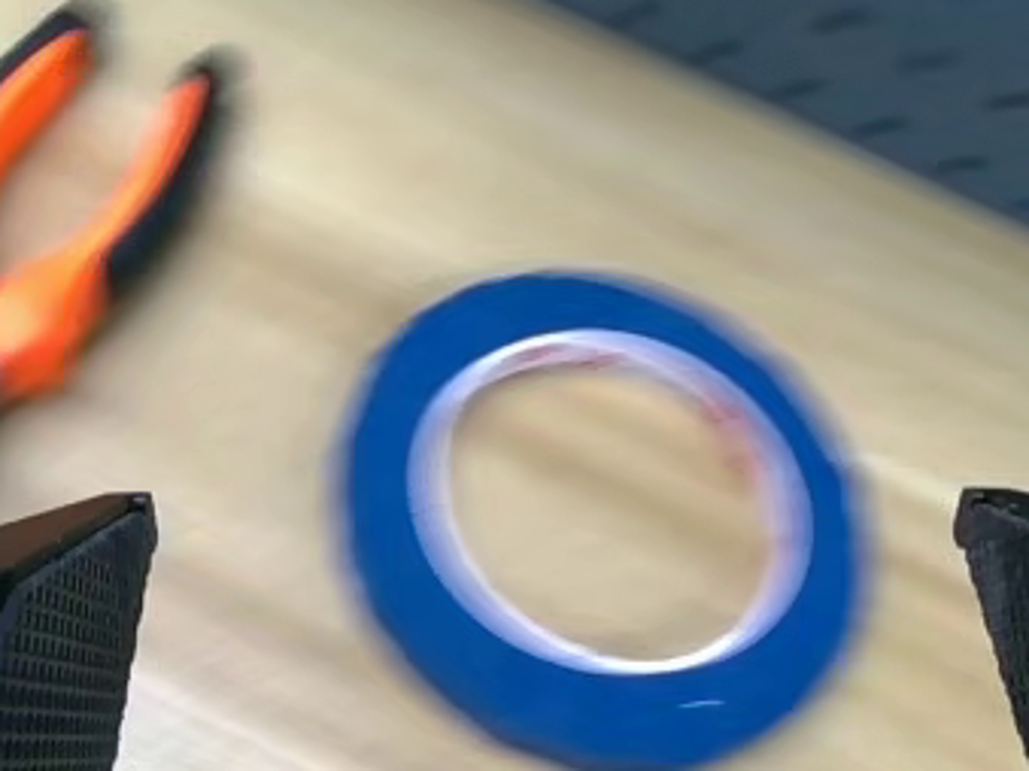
the blue tape at (x=556, y=699) distance from viewpoint:
23.4 centimetres
object width the blue tape at (x=556, y=699):
11.5 centimetres
